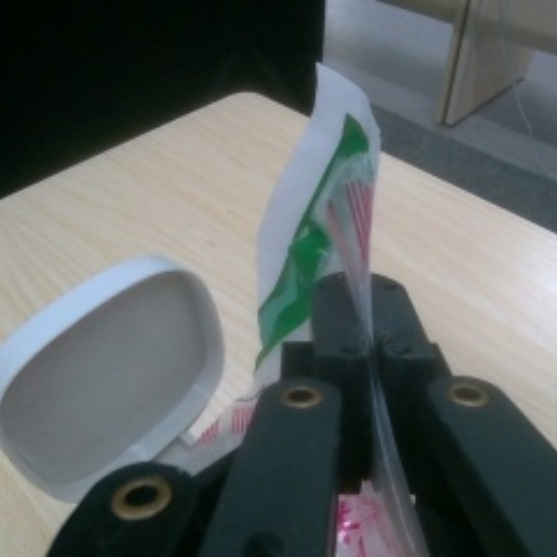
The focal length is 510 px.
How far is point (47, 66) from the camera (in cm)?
68.8
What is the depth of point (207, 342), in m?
0.186
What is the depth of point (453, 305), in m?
0.368
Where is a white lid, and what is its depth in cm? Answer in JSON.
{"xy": [98, 379], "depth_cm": 15.3}
